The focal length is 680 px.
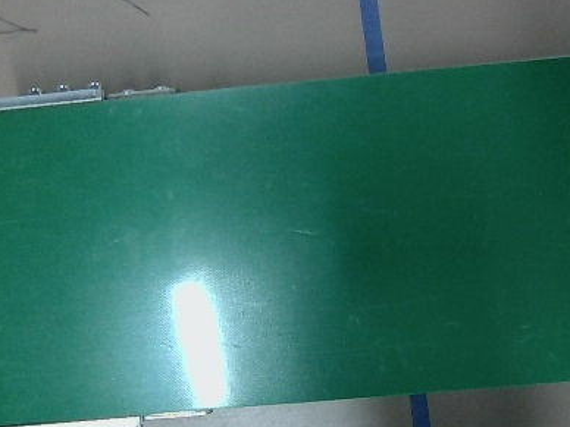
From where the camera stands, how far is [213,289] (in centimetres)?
33.1

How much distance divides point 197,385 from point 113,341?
0.046m

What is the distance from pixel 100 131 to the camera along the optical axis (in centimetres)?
33.3

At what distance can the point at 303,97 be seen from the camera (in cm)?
32.6

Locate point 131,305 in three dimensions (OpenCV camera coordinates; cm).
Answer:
(-7.5, 4.5, 33.4)

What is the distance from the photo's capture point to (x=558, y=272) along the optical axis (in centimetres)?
31.8

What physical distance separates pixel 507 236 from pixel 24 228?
233mm

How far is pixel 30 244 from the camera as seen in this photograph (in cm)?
33.8

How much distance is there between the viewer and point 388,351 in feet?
1.060

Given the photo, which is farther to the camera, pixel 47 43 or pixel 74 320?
pixel 47 43

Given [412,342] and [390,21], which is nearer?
[412,342]

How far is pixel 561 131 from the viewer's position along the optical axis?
318mm

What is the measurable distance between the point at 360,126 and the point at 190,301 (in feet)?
0.386

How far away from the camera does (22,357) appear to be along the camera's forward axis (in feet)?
1.111

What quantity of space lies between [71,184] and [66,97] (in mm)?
41

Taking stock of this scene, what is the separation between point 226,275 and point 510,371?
14.5 centimetres

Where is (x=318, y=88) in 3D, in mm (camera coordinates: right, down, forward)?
(16, -59, 326)

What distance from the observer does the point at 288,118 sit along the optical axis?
0.327 metres

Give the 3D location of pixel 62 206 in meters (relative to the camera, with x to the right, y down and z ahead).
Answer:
(-0.107, -0.003, 0.336)

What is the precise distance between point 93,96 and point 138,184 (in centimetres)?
4.6
